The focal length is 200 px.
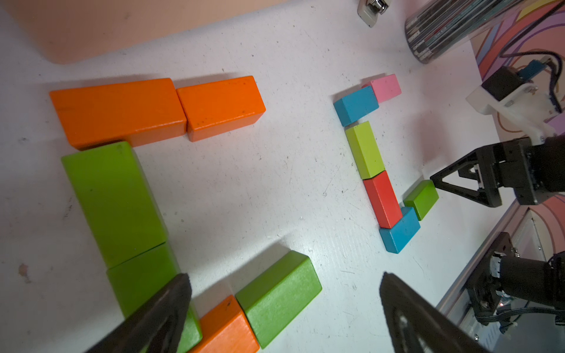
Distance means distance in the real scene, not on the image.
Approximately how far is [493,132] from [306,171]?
53.7 centimetres

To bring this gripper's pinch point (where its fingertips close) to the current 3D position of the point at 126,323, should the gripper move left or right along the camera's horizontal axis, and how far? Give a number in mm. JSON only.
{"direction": "left", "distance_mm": 52}

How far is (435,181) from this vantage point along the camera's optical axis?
0.291 metres

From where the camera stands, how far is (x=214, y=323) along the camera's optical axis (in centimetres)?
13.0

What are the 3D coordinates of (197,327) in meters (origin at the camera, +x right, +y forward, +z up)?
(-0.051, 0.117, -0.086)

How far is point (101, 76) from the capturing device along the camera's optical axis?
5.24 inches

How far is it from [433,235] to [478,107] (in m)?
0.174

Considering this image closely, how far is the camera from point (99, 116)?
108mm

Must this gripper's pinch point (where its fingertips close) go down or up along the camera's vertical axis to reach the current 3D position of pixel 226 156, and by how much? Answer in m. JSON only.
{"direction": "up", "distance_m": 0.063}

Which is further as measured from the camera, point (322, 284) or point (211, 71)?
point (322, 284)

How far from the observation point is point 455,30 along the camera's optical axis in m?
0.293

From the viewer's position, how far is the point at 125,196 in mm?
109

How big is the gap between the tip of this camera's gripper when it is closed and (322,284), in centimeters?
11.7

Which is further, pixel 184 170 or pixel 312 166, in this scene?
pixel 312 166

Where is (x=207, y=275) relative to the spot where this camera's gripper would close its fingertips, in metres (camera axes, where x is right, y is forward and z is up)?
(-0.057, 0.052, -0.021)

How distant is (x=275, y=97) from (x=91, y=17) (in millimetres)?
131

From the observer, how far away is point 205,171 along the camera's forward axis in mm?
156

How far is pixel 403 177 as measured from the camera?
27.7cm

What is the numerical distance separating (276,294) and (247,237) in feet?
0.150

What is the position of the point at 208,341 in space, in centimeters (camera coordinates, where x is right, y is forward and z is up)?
(-4.5, 11.8, -9.4)

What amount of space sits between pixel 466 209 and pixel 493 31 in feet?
1.448

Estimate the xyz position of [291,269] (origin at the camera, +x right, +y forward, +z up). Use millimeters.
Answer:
(7, 153, -70)

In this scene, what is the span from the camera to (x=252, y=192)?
0.562ft

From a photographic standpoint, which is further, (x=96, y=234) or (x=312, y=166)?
(x=312, y=166)

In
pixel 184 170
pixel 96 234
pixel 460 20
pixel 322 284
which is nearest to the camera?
pixel 96 234

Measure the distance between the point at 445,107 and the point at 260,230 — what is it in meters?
0.401

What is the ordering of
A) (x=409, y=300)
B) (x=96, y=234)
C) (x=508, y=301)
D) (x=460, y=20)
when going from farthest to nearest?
(x=508, y=301)
(x=460, y=20)
(x=96, y=234)
(x=409, y=300)
